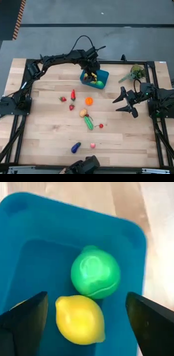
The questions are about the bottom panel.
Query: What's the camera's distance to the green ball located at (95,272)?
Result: 5.8 in
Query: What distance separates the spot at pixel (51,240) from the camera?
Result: 7.3 in
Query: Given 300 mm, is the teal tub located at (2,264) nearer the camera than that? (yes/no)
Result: yes
